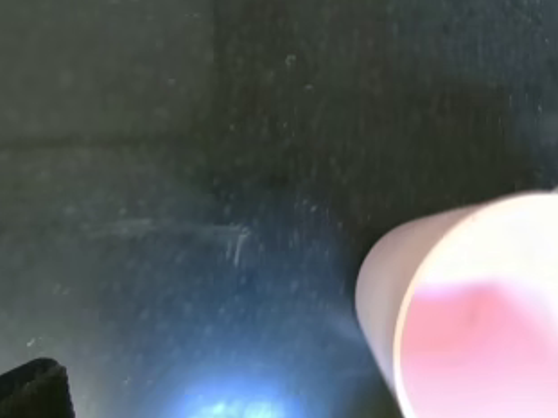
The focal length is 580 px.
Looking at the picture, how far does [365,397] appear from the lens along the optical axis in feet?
0.709

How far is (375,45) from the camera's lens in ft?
0.714

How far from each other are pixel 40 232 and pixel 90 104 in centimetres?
4.5

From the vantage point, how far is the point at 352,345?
216mm

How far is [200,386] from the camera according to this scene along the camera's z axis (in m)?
0.205

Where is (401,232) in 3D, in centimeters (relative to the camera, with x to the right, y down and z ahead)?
(4.4, 0.8, 20.4)

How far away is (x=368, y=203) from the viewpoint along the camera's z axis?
217 millimetres

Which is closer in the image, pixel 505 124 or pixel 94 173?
pixel 94 173

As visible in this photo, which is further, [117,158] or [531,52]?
[531,52]

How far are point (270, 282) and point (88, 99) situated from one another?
0.287ft

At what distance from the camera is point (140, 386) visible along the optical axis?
202mm

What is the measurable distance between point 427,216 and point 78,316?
131 mm

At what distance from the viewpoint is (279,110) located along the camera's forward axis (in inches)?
8.29

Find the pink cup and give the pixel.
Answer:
[526,343]

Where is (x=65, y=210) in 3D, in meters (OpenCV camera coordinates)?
(-0.070, 0.001, 0.197)

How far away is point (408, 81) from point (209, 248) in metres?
0.097

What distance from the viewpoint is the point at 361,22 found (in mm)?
217
